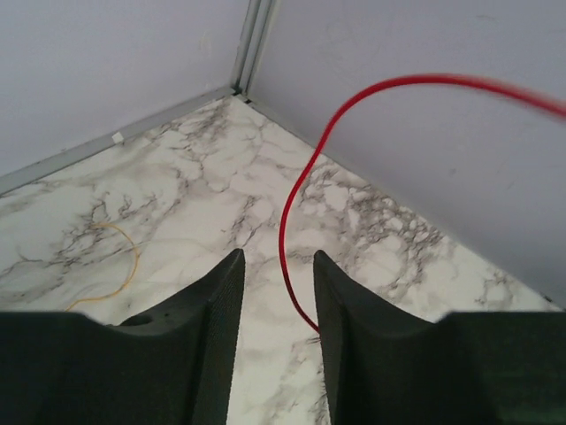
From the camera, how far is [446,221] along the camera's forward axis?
61.8 cm

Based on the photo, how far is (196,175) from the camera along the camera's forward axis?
0.456 m

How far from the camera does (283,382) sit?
31.5cm

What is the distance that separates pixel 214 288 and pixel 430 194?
58.5 centimetres

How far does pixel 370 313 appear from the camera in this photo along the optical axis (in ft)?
0.263

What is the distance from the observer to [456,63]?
491mm

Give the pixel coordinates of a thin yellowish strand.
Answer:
(136, 257)

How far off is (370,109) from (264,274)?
35.9cm

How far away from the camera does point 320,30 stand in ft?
1.850

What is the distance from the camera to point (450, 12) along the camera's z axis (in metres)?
0.465

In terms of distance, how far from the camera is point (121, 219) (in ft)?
1.231

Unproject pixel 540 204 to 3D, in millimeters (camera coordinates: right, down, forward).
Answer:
(398, -13, 529)

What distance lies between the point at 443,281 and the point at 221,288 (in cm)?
44.5

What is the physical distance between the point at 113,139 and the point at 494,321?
20.04 inches

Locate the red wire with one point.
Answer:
(282, 238)

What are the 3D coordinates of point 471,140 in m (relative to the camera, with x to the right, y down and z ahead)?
(0.293, -0.113, 0.532)

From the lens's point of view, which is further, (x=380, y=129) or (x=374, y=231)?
(x=380, y=129)

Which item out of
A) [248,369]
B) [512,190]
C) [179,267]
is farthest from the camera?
[512,190]

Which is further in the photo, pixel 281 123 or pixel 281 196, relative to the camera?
pixel 281 123
